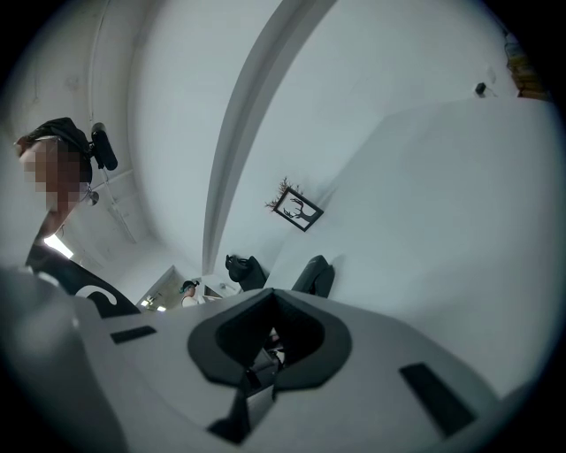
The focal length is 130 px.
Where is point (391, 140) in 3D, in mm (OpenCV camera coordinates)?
(348, -269, 311)

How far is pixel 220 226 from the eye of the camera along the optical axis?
1335 millimetres

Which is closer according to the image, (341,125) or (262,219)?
(341,125)

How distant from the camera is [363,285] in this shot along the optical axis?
0.173 meters

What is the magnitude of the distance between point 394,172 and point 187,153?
1.159 m

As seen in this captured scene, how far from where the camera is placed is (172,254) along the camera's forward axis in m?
2.141

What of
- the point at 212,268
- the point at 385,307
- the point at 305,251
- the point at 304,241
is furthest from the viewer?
the point at 212,268

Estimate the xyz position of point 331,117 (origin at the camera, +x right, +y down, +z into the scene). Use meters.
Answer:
(0.246, -0.536, 0.538)

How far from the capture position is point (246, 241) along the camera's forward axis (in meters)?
1.329

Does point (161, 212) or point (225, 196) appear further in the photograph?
point (161, 212)

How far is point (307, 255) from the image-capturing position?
1.524 ft

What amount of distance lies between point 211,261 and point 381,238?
2.224 metres

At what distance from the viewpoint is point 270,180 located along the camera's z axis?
0.863 meters

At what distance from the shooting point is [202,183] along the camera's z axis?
2.934ft

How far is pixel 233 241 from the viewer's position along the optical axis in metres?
1.411

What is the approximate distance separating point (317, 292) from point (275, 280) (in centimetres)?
42.7

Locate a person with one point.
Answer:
[53, 176]

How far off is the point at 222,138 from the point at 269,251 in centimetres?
102.3
